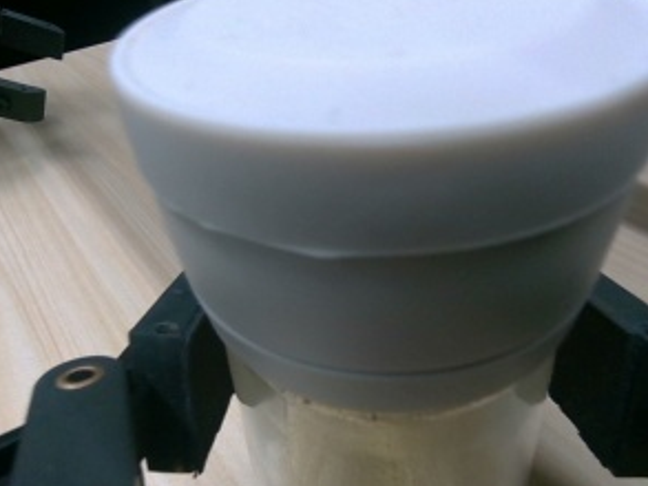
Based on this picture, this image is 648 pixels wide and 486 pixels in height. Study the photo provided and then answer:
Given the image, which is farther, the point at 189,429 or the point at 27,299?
the point at 27,299

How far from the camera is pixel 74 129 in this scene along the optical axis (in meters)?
0.409

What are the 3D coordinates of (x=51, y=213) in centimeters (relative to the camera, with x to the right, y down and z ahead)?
(-17.2, -1.9, 31.0)

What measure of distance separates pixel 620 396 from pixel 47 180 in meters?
0.371

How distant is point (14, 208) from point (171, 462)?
12.05 inches

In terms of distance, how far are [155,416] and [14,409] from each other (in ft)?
0.538

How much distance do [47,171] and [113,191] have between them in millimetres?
69

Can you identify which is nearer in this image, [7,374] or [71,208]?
[7,374]

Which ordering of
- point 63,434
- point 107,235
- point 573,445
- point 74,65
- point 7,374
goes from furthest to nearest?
1. point 74,65
2. point 107,235
3. point 7,374
4. point 573,445
5. point 63,434

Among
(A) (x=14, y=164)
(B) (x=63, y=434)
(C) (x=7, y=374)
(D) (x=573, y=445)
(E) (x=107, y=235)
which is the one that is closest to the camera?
(B) (x=63, y=434)

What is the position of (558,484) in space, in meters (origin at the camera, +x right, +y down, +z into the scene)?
(0.079, 0.081, 0.157)

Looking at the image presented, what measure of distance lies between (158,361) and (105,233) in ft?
0.799

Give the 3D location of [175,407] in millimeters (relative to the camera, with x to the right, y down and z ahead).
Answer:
(-22, 24, 72)

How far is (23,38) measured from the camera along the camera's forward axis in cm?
38.3

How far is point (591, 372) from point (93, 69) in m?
0.576

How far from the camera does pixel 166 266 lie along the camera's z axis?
0.260 meters

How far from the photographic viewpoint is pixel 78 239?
0.937 feet

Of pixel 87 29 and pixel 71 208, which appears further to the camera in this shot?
pixel 87 29

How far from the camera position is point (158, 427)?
0.239 feet

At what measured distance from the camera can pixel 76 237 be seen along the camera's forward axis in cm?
28.8

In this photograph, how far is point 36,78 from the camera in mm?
517

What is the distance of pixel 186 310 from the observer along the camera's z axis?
0.078m

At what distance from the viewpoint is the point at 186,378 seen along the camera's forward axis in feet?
0.232
